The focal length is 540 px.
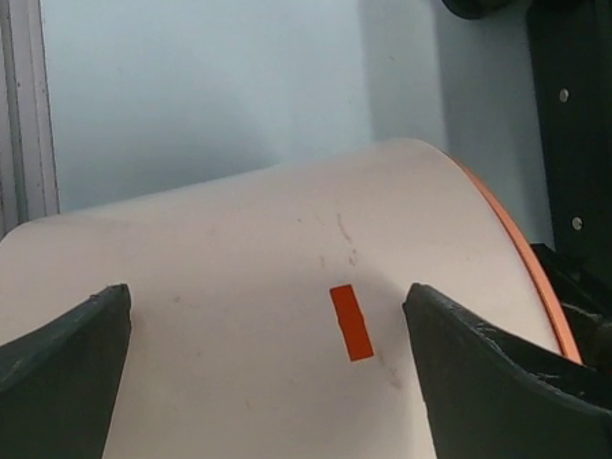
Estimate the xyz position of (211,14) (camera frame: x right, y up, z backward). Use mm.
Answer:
(-69, 157, -382)

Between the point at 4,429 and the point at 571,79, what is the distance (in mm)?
400

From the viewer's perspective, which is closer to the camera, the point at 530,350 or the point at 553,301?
the point at 530,350

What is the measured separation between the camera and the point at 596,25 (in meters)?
0.35

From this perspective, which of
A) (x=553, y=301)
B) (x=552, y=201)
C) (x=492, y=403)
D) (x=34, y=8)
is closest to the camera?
(x=492, y=403)

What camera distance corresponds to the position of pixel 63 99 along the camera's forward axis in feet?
1.19

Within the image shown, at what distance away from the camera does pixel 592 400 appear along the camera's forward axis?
2.74 inches

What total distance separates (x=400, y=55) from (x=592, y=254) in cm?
19.8

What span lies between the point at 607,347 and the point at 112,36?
35.2 cm

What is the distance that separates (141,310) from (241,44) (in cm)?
28.2

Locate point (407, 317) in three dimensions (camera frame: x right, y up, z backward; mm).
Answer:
(28, -24, -150)

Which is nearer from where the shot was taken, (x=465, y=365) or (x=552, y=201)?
(x=465, y=365)

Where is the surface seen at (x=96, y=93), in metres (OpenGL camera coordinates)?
(-0.148, 0.096, -0.366)

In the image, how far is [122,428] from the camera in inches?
5.52

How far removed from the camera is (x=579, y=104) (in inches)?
14.59

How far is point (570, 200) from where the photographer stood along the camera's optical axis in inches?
15.60

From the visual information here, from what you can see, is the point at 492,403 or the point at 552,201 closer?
the point at 492,403

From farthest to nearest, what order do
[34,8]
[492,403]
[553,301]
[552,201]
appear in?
[552,201] > [34,8] > [553,301] > [492,403]

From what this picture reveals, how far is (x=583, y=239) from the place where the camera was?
388 millimetres

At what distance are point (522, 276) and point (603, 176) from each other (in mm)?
234

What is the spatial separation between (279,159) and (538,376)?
0.32 meters

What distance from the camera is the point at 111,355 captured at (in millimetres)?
130

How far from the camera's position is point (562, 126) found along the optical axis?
39.7 cm
